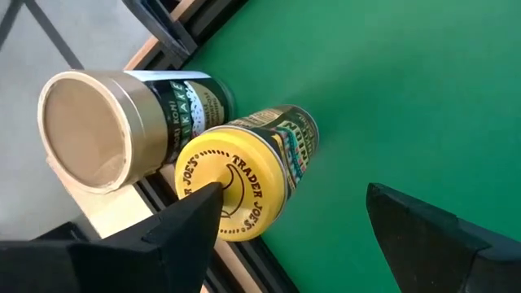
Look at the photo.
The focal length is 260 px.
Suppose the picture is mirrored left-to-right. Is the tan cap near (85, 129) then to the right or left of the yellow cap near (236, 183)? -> Right.
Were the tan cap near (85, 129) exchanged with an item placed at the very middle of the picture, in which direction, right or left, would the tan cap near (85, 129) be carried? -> Right.
